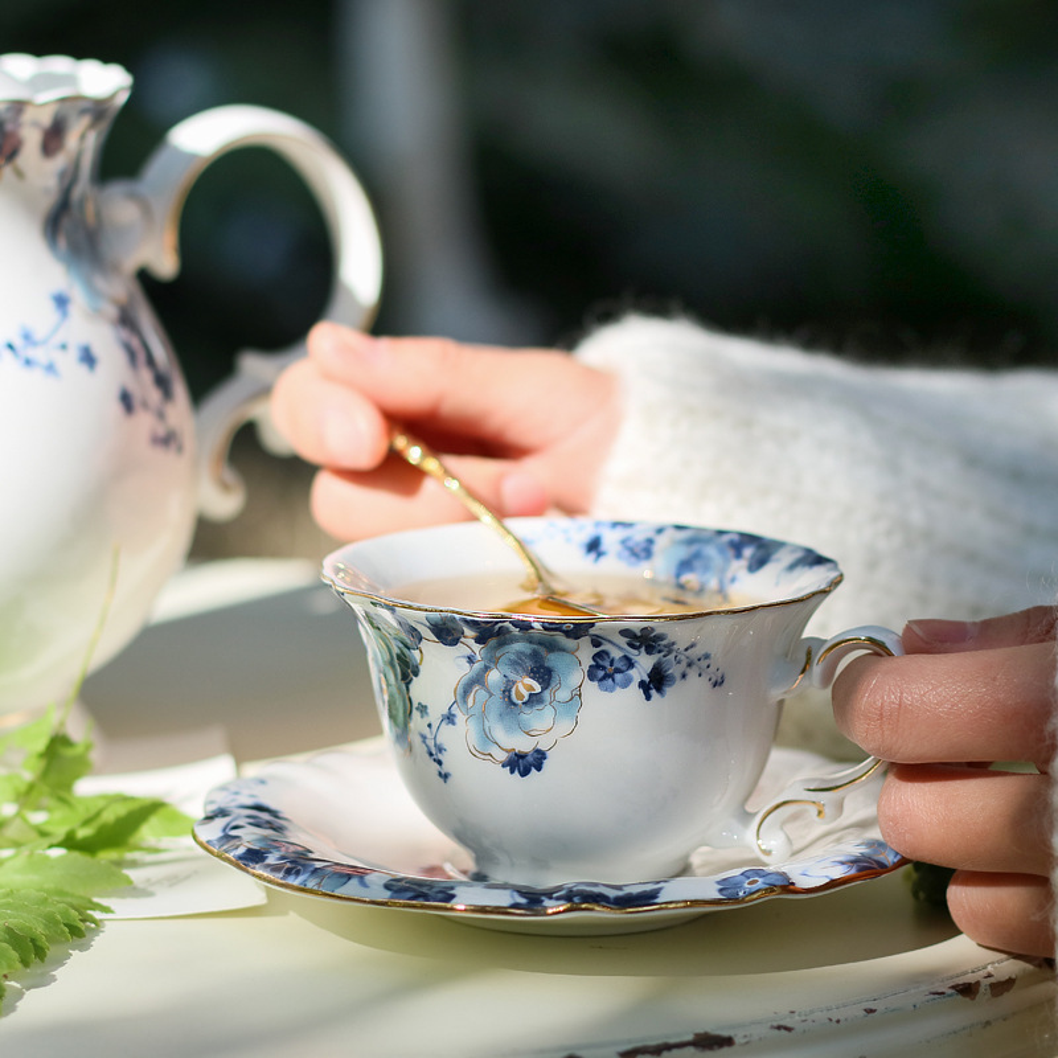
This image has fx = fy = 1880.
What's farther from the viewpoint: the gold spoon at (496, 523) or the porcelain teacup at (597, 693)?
The gold spoon.
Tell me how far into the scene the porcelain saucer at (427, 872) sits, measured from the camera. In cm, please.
Roughly 36.8 centimeters.
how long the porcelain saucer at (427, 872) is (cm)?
Roughly 13.3 centimeters.
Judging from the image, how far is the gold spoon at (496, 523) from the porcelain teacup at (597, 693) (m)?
Roughly 0.077 meters.
